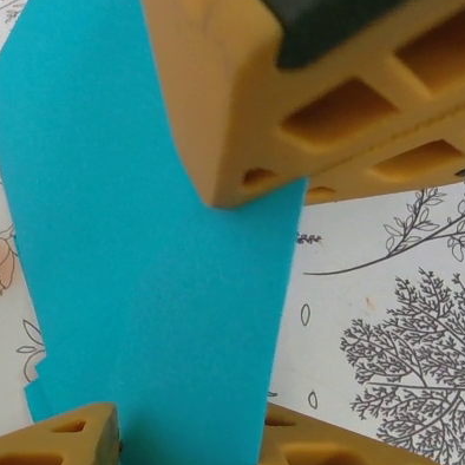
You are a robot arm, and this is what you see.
Q1. Estimate the left/right move needed to align the gripper with the blue paper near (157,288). Use millimeters.
A1. 3 to the left

Q2. For the gripper to line up with the blue paper, what vertical move in the gripper frame is needed in millimeters?
A2. 27 up

Q3. How far to go forward till I'm level with the blue paper in millimeters? Digits only.
A3. 7

